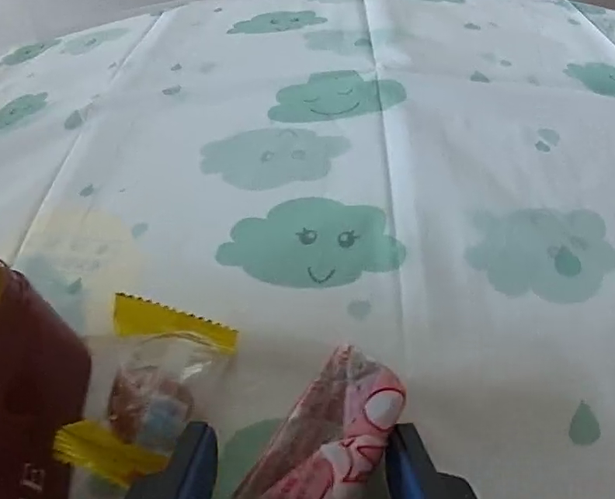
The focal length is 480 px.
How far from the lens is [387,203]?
0.619 ft

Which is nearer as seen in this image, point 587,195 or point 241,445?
point 241,445

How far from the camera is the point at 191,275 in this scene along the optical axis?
6.89 inches

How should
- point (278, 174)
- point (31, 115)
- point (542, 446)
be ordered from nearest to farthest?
point (542, 446) < point (278, 174) < point (31, 115)

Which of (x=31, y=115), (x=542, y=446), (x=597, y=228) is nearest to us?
(x=542, y=446)

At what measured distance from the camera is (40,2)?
95.6 cm

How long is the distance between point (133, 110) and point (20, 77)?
0.174m

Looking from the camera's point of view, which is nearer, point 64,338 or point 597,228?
point 64,338

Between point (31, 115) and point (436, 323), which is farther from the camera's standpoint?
point (31, 115)

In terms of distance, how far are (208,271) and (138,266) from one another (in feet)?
0.099

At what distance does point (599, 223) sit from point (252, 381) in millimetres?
153

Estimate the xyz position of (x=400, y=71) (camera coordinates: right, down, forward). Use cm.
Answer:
(5.2, -10.2, 25.5)

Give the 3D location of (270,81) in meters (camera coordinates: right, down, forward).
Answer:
(-0.020, -0.096, 0.260)

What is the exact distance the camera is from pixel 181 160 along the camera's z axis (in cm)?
22.1

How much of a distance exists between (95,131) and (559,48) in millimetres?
300

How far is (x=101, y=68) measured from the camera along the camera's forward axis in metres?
0.309

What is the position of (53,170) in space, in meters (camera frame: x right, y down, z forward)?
(-0.138, -0.047, 0.233)

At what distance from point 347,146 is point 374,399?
13.6 centimetres

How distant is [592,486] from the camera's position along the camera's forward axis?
0.362 ft

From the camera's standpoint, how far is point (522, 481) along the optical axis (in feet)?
0.379

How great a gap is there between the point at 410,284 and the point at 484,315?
28 mm

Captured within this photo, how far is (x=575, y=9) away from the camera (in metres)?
0.322

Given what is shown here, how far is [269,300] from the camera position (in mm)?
165
